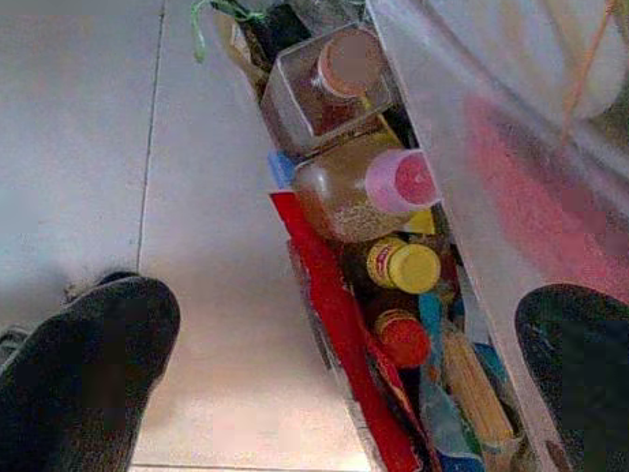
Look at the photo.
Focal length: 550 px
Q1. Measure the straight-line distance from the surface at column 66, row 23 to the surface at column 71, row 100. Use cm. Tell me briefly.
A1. Straight line: 8.0 centimeters.

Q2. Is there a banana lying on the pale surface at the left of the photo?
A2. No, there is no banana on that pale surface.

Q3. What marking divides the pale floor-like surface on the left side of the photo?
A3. A thin dark line

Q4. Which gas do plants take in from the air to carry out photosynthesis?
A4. Plants take in carbon dioxide for photosynthesis.

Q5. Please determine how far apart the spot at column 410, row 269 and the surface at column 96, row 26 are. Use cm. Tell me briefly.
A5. My estimate is 44.3 centimeters.

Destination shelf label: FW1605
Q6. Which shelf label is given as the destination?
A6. The destination shelf label is FW1605.

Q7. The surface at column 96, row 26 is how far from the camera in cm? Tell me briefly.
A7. That's 59.2 centimeters.

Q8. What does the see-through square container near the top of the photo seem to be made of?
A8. It seems to be made of clear plastic or glass.

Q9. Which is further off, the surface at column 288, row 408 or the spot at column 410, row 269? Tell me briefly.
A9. The surface at column 288, row 408 is farther.

